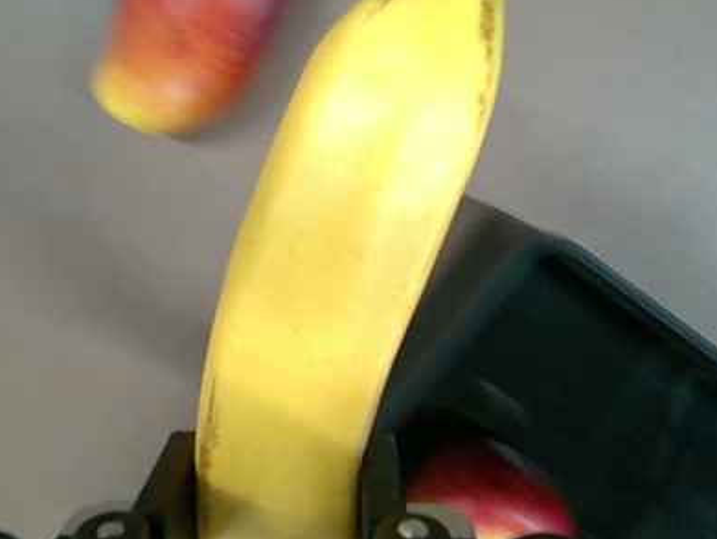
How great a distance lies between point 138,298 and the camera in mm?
356

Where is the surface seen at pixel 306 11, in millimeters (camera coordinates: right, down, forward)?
(-24, -117, 315)

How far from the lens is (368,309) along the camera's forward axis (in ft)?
0.417

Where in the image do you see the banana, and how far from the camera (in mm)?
(344,276), 125 mm

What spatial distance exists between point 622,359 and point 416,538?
0.268 meters

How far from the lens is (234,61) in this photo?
0.907 ft

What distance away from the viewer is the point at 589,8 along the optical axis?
12.37 inches

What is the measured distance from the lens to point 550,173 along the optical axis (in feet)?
1.097

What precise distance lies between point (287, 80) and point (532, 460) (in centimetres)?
22.6

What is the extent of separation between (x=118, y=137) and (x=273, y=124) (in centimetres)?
7.5

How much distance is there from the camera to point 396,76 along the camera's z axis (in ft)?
0.377

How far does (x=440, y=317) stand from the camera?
11.89 inches

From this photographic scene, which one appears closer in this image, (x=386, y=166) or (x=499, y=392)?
(x=386, y=166)

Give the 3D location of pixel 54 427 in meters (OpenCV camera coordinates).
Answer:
(-0.163, 0.084, 0.378)

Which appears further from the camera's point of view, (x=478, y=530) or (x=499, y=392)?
(x=499, y=392)

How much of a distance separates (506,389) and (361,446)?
23.6cm

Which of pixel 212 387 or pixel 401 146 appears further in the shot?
pixel 212 387

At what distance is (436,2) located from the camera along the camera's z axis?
0.374ft
